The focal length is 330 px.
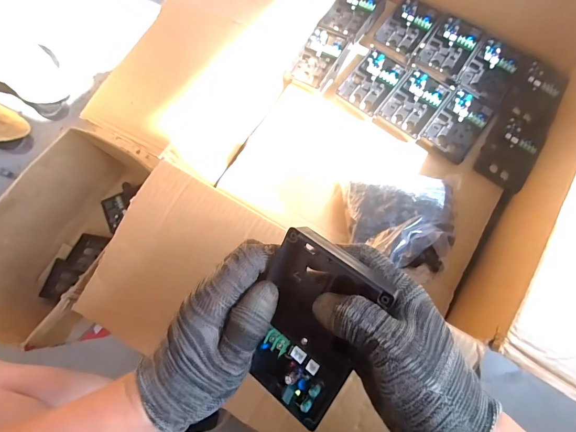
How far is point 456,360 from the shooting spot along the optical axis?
184mm

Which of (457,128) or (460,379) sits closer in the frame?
(460,379)

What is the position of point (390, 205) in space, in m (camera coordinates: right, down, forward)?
(0.163, -0.017, 0.502)

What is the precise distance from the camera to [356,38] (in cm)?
61.9

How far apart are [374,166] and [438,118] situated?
5.81 inches

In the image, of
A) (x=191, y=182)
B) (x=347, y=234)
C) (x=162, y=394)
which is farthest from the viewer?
(x=347, y=234)

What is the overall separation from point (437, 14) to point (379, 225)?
42.9cm

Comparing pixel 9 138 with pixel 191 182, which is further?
pixel 9 138

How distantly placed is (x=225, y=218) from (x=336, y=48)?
15.90 inches

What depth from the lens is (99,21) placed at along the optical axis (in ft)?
3.057

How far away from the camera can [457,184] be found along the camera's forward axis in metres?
0.538

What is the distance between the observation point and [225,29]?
23.04 inches

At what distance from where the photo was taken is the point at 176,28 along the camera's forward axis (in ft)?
1.857

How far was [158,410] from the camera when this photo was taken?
0.747 feet

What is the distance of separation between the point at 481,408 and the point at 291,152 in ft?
1.676

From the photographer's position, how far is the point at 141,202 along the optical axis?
0.435 meters

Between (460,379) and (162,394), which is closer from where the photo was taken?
(460,379)

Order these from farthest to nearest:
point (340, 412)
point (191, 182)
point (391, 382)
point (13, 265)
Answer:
point (13, 265) > point (191, 182) > point (340, 412) > point (391, 382)

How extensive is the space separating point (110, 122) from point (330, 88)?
0.373 meters

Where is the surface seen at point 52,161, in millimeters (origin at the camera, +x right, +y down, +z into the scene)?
(-447, -105, 677)

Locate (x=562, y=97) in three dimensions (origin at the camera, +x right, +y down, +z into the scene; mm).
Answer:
(505, -218, 555)

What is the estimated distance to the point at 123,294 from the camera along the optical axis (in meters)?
0.448

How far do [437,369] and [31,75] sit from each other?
104.9 cm
